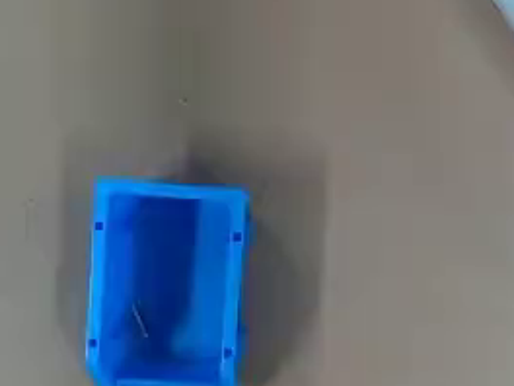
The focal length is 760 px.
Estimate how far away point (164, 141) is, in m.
0.631
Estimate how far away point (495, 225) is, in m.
0.638
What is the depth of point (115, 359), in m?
0.605
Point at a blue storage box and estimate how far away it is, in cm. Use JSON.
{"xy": [166, 242], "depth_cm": 63.7}
